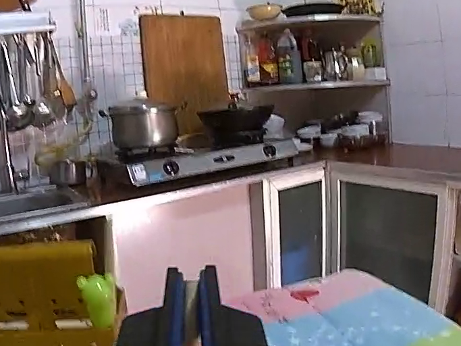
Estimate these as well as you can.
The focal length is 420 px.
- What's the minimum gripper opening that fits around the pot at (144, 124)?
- 23.1 cm.
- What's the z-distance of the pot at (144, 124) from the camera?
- 142.9 cm.
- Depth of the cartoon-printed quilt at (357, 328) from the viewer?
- 40.1 cm.
